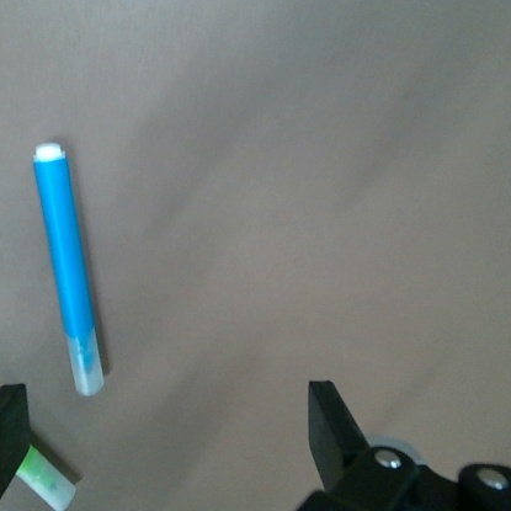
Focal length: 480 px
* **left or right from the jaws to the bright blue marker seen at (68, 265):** Left.
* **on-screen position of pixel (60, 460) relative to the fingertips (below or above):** Below.
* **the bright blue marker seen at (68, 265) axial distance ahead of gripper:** 73 mm.
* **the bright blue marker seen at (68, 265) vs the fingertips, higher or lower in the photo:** Higher.
